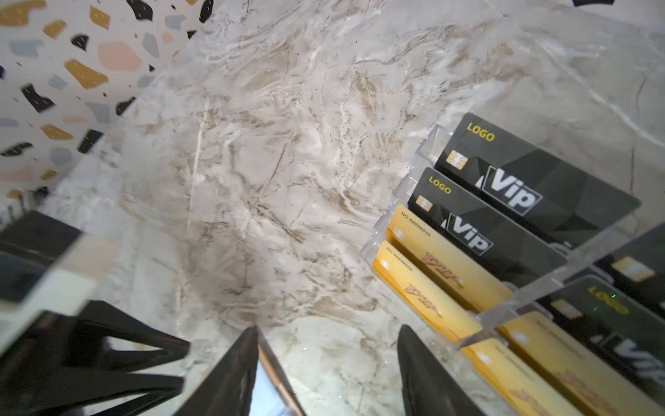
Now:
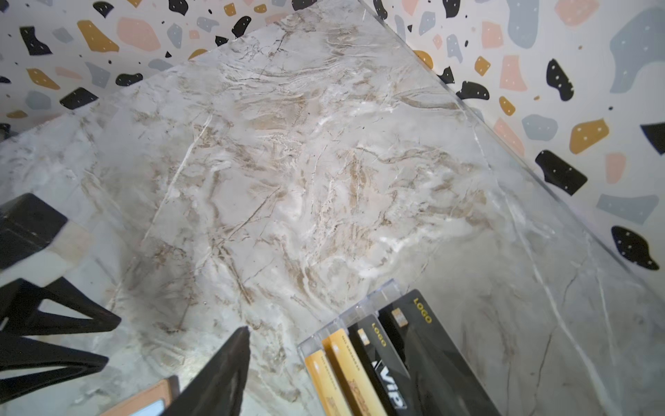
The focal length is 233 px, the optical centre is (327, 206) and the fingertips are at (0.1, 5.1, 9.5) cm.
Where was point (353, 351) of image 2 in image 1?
[419, 220]
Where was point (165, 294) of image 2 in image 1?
[222, 264]
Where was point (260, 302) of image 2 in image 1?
[310, 237]
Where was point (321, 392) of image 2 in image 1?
[397, 287]
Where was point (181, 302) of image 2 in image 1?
[239, 265]
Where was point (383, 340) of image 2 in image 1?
[446, 188]
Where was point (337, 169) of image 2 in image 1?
[343, 91]
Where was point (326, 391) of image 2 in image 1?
[402, 282]
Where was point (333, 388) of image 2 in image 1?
[408, 271]
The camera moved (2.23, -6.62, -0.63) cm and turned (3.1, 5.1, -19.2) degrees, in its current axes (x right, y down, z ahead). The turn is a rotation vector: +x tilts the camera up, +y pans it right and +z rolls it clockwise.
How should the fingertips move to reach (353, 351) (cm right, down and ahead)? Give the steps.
Same point in image 1: (419, 220)
Lens distortion: small, but non-square pixels can throw off triangulation
Estimated depth ≈ 17.5 cm
Right of the camera ≈ 2.0 cm
Down from the camera ≈ 10.2 cm
Offset = (right, down, depth) - fingertips = (2.0, 10.2, 17.5) - (0.1, 5.1, 9.5) = (1.9, 5.1, 8.0) cm
Would the fingertips close on that exact spot? no
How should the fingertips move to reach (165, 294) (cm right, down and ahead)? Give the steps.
Same point in image 1: (222, 264)
Lens distortion: small
With the camera's turn undone = (222, 264) rotated by (-3.1, -5.1, 19.2) degrees = (178, 237)
Shift in y = 237 - 294 = -57 px
Pixels from centre = 237 - 206 = 31 px
Depth = (focal length * move down - pixels from centre * move ahead) / shift = (233 * (-6.62) - 31 * (-0.63)) / (-57) = (-1542.46 - (-19.53)) / (-57) = -1522.93 / (-57) = 26.7 cm
Right of the camera ≈ -18.6 cm
Down from the camera ≈ 9.4 cm
Offset = (right, down, depth) - fingertips = (-18.6, 9.4, 26.7) - (0.1, 5.1, 9.5) = (-18.7, 4.3, 17.2) cm
Would the fingertips close on that exact spot? no
